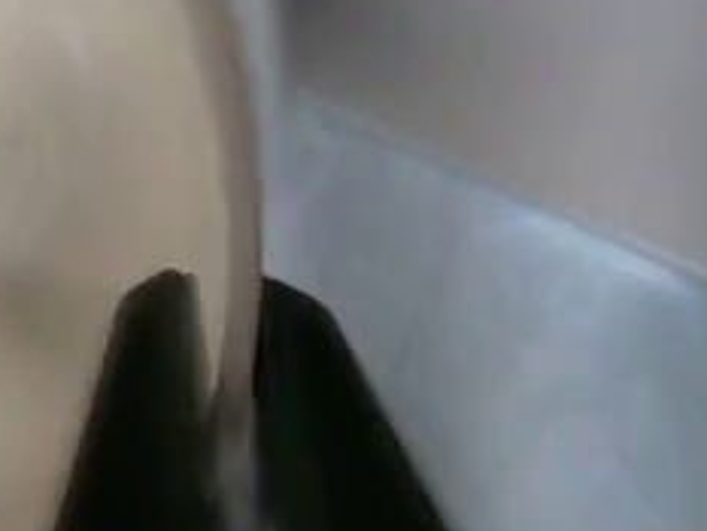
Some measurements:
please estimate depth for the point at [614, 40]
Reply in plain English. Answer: Somewhere near 58.9 cm.
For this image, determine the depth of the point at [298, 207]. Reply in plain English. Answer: The camera is 70.4 cm from the point at [298, 207].
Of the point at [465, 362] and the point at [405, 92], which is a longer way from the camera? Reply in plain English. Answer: The point at [465, 362] is the more distant one.
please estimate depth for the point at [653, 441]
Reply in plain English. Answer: I'd estimate 68.7 cm.
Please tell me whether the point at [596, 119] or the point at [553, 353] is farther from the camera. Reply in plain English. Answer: The point at [553, 353] is more distant.
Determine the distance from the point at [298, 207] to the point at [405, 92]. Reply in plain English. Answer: Approximately 14.7 cm.
